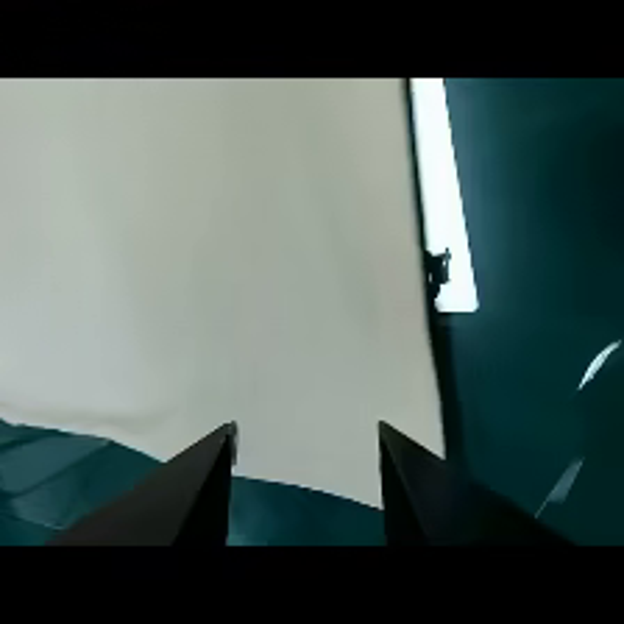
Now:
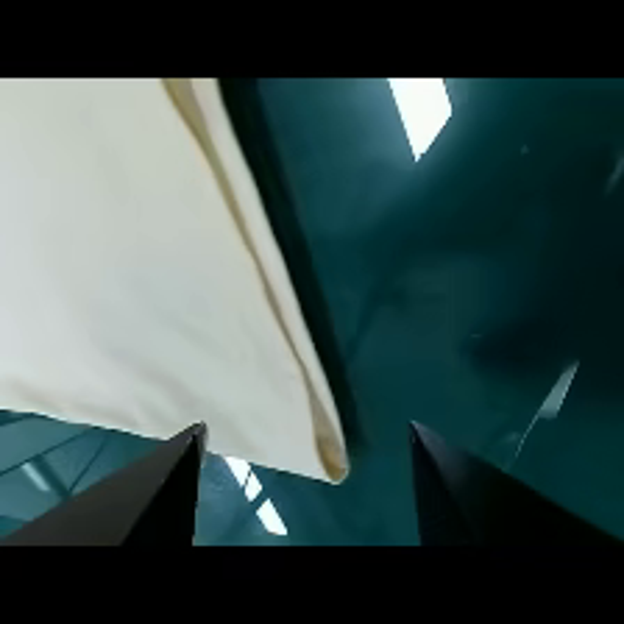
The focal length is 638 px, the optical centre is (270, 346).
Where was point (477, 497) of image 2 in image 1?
on the gripper
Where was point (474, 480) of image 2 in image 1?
on the gripper
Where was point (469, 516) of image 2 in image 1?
on the gripper
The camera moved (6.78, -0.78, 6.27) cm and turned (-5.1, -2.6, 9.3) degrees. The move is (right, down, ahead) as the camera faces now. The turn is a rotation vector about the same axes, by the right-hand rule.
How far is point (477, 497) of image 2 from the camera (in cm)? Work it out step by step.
Same point in image 1: it moves with the camera, so can't triangulate
Depth by eye ≈ 12.6 cm
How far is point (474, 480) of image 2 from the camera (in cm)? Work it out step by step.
Same point in image 1: it moves with the camera, so can't triangulate
Depth by eye ≈ 13.2 cm
